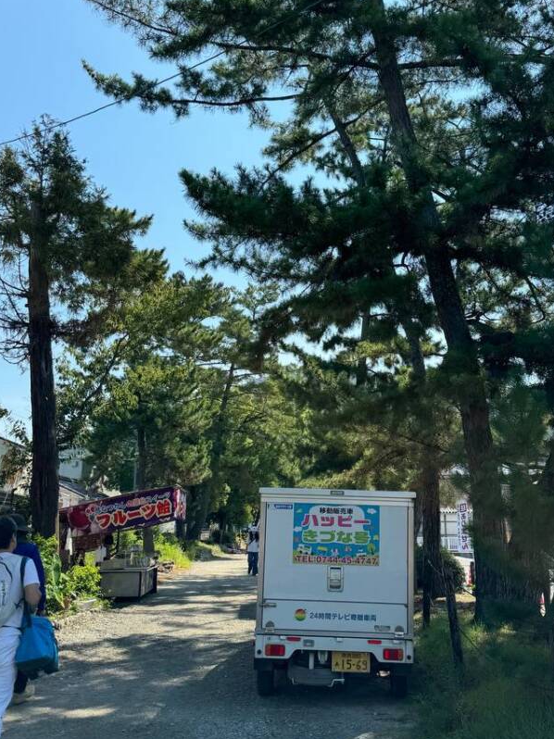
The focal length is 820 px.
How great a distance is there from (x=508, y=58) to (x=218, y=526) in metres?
60.1

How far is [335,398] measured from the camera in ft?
41.1

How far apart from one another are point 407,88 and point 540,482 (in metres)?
8.47

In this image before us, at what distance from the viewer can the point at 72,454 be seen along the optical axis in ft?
117

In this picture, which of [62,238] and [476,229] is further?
[62,238]

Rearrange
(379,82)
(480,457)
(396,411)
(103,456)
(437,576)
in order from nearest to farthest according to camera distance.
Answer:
(480,457)
(396,411)
(379,82)
(437,576)
(103,456)

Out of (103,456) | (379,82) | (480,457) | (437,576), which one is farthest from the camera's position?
(103,456)

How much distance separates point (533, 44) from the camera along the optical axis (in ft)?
35.7

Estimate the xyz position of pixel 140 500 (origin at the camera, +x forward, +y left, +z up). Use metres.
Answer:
(19.76, 3.26, -3.13)

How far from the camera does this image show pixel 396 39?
11.4m

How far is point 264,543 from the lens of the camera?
9.99 metres

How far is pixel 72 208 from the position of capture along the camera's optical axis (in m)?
16.5

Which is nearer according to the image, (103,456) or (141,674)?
(141,674)

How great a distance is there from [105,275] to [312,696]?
960 cm

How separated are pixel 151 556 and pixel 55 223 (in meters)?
10.7

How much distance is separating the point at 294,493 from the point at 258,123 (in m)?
7.38

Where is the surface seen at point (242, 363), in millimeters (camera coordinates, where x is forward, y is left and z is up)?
(14611, 613, 106)

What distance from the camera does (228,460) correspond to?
150 ft

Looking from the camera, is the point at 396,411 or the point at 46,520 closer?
the point at 396,411

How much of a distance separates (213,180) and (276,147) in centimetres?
455

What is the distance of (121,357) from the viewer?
22.9 metres

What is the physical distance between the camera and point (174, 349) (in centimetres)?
3733

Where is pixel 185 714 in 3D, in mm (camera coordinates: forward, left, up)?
(9030, 998, -3776)
